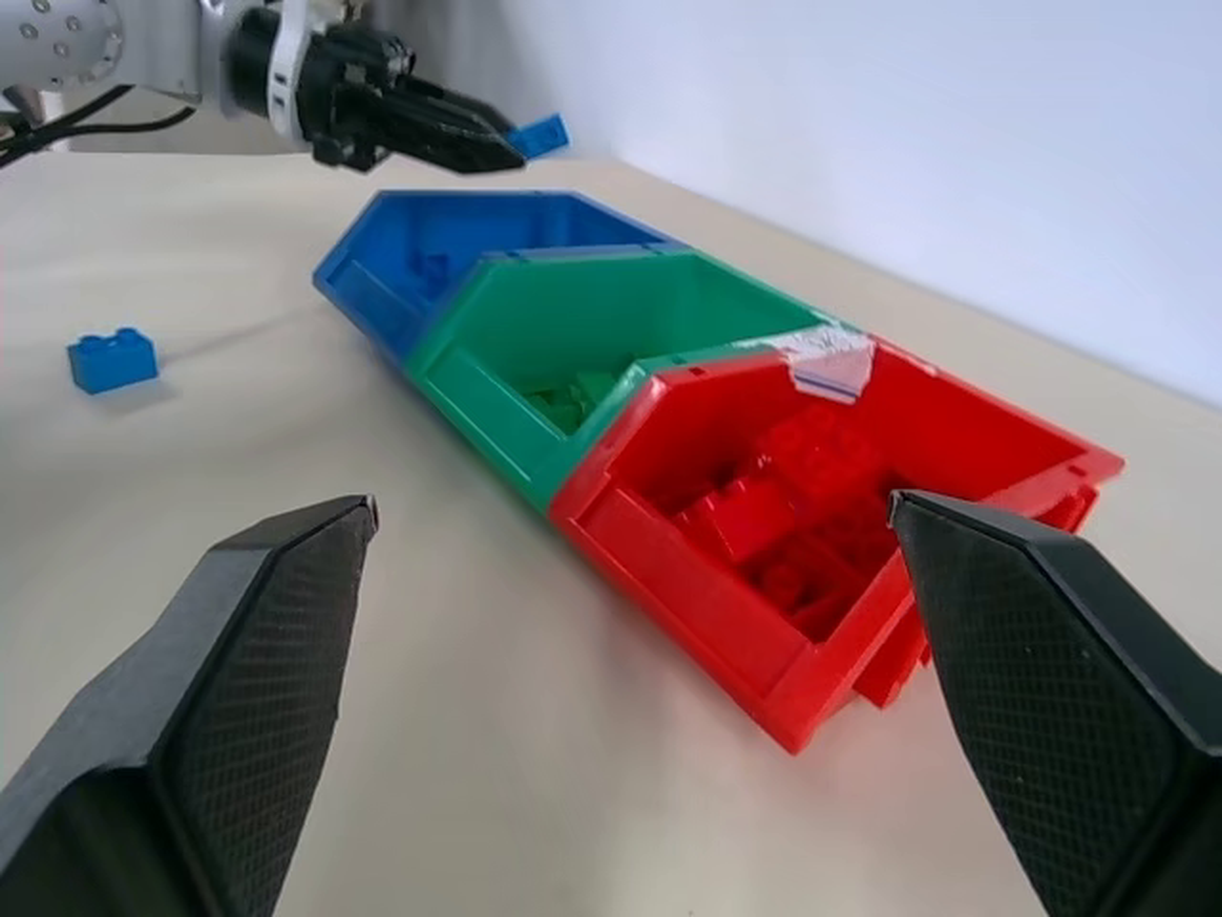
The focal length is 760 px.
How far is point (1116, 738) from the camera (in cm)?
6.1
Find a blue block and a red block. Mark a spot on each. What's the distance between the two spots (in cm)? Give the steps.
Blue block: at (117, 362), depth ≈ 34.0 cm
Red block: at (795, 612), depth ≈ 24.5 cm
Offset in the image plane ≈ 29.8 cm
Depth offset = 34.0 - 24.5 = 9.5 cm
Distance = √(offset in the image plane² + depth offset²) = √(29.8² + 9.5²) = 31.3 cm
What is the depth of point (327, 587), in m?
0.085
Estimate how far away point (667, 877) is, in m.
0.193
